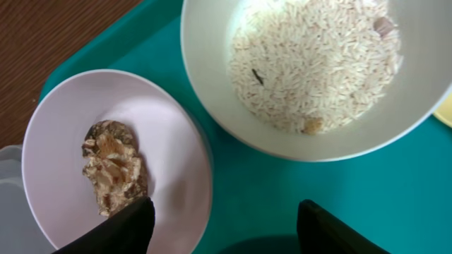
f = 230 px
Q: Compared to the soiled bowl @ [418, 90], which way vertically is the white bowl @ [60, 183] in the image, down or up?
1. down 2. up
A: 1
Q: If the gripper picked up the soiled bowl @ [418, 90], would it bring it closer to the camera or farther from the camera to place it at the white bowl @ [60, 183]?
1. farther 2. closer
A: 1
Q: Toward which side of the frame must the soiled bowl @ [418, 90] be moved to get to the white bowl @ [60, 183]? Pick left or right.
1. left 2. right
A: 1
